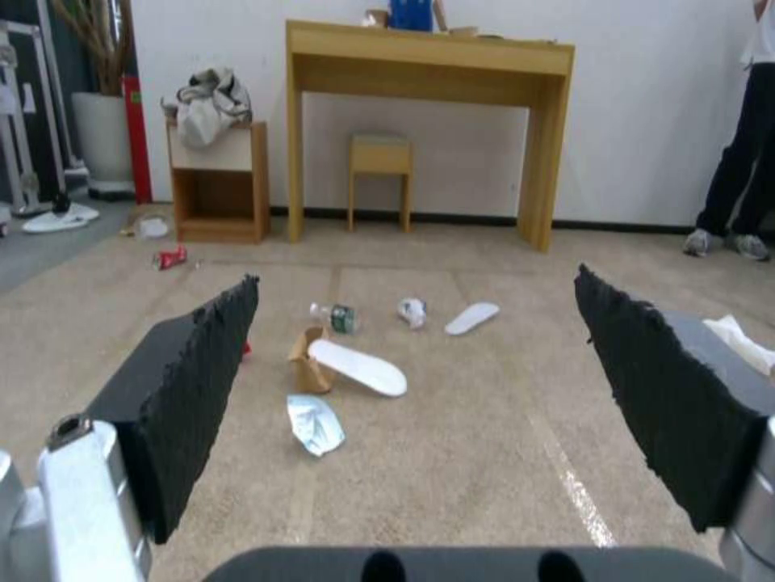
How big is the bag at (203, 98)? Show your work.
Physical span ≈ 26.5 cm
Edge pixels: (191, 78), (222, 131)
Span in the image = √((222 − 191)² + (131 − 78)²) = 61 px
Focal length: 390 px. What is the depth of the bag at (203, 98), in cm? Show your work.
Depth = focal length × physical span ÷ span in the image = 390 × 26.5 ÷ 61 = 169.4 cm
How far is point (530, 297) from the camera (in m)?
1.595
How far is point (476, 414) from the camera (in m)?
0.978
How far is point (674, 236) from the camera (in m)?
2.567
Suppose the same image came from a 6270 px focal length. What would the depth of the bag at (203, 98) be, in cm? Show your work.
Depth = focal length × physical span ÷ span in the image = 6270 × 26.5 ÷ 61 = 2723.9 cm
